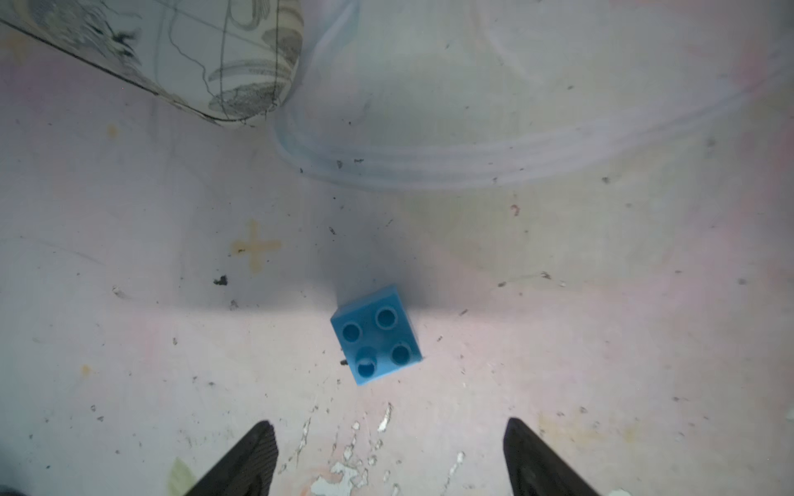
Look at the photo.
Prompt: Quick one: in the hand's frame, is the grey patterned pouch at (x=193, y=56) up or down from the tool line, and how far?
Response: up by 10.5 centimetres

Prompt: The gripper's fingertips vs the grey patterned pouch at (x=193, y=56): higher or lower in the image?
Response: lower

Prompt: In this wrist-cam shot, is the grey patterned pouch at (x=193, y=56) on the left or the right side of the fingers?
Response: left

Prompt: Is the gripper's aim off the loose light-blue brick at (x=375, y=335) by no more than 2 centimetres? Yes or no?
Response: yes

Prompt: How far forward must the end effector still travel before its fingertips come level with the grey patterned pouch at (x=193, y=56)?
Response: 5.6 centimetres

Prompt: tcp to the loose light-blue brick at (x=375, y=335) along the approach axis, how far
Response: 3.5 centimetres

